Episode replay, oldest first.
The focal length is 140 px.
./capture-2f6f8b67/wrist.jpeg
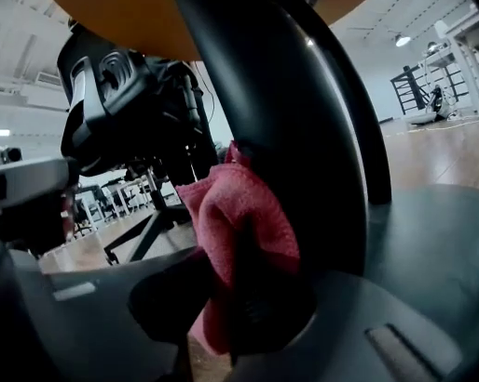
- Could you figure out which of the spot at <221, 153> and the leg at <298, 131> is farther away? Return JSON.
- {"estimate": "spot at <221, 153>"}
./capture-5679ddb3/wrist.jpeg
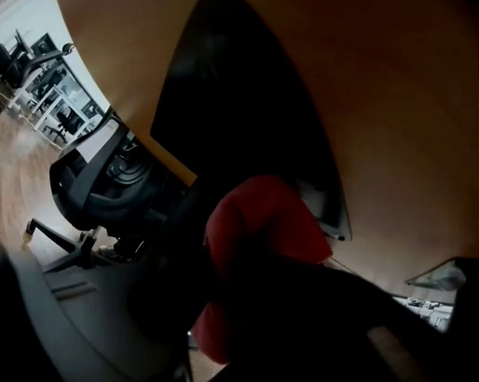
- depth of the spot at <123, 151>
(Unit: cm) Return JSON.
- {"estimate_cm": 36.2}
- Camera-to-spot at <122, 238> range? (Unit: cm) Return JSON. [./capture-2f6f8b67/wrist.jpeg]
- {"estimate_cm": 49.1}
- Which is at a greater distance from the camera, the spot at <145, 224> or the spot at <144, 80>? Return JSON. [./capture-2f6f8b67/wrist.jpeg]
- {"estimate": "spot at <145, 224>"}
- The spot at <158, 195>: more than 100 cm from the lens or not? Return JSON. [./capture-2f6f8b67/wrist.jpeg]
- {"estimate": false}
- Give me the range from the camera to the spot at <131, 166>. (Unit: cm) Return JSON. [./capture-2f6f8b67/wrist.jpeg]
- {"estimate_cm": 43.8}
